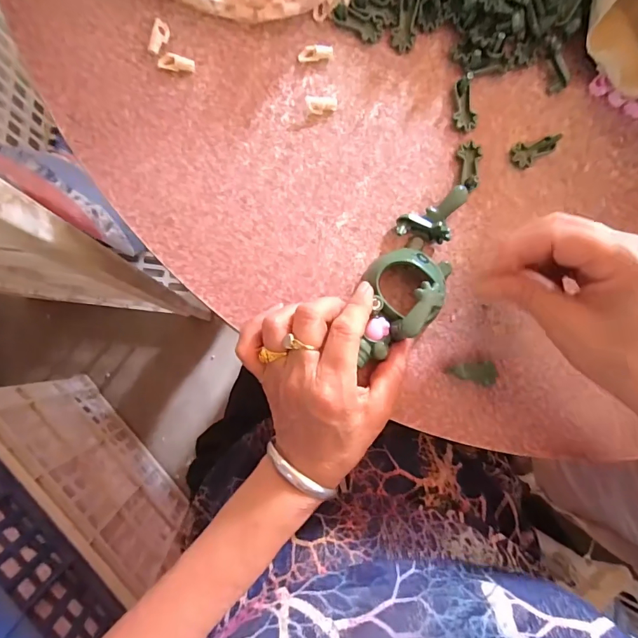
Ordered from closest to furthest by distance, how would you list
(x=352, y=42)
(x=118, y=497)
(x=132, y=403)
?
(x=352, y=42), (x=118, y=497), (x=132, y=403)

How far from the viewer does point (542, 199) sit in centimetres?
32.8

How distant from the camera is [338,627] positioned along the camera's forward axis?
0.21m

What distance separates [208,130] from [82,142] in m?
0.08

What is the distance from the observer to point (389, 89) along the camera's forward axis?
313 mm

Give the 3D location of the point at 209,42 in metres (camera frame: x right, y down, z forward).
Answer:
(-0.079, -0.199, 0.296)

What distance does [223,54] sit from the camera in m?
0.30

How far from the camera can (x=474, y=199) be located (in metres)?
0.32

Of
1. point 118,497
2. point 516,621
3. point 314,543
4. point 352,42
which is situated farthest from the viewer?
point 118,497

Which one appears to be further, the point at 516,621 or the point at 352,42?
the point at 352,42

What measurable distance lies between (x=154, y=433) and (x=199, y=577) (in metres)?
0.76

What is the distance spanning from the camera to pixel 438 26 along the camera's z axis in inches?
12.54

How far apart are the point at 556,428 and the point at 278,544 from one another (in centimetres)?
22.4

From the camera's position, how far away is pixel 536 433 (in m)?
0.31

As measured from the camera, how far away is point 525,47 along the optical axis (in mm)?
326

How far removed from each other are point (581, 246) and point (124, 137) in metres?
0.29

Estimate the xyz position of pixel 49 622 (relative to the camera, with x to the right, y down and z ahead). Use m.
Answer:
(-0.298, 0.335, 0.455)

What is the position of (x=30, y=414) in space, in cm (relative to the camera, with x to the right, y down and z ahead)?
(-47.5, 15.7, 68.0)

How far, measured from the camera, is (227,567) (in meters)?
0.27

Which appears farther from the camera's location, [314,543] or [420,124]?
[420,124]

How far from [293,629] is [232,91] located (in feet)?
1.10

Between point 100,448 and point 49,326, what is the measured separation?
1.038ft

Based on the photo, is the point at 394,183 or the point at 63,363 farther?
the point at 63,363
